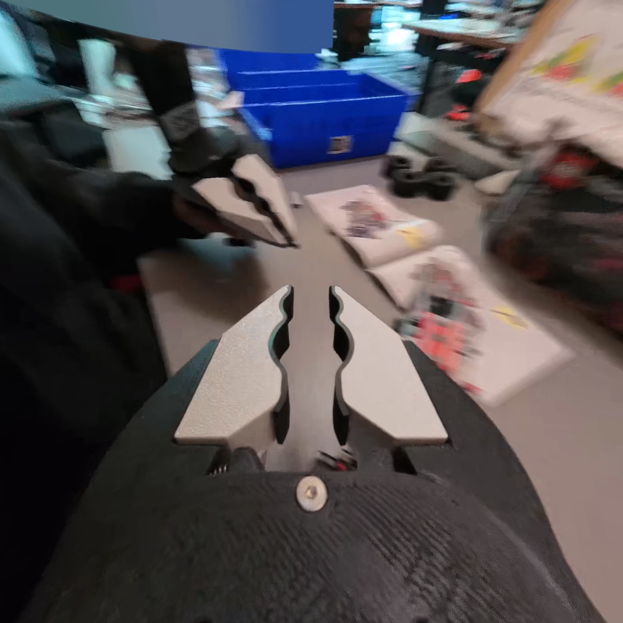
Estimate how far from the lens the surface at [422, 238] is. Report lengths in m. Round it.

0.36 metres

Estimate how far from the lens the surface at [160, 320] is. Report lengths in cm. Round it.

28 centimetres

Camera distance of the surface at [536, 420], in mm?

233 millimetres

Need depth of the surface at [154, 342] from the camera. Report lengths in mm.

265 millimetres

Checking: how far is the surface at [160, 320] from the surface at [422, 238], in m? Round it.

0.34 metres

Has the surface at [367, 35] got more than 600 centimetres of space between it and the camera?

no

